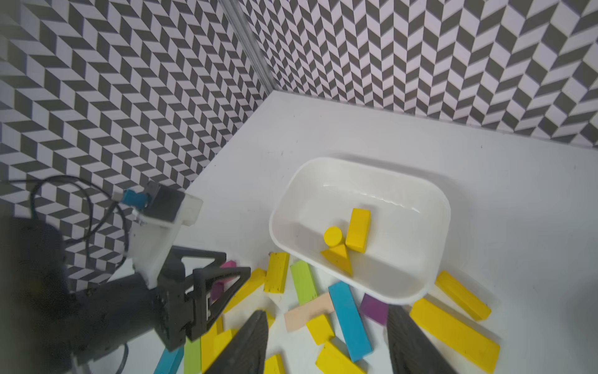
true distance the surface at [545, 158] to the surface at [374, 62] (mm) ... 323
true distance the surface at [122, 172] to the surface at [537, 309] (mm) ... 778
true distance the surface at [148, 47] to the surface at [458, 189] (mm) ... 669
more distant: the surface at [545, 158] or the surface at [534, 351] ... surface at [545, 158]
the surface at [537, 309] depth (from camera) (mm) ... 248
